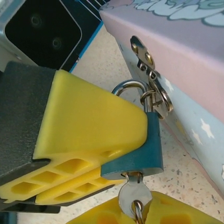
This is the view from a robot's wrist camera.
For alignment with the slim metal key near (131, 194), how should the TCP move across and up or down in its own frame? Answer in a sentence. The move is 0.5 centimeters to the left and 1.5 centimeters up.
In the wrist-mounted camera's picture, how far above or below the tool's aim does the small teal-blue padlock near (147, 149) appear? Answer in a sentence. Moving 3.0 centimeters up aligns it.
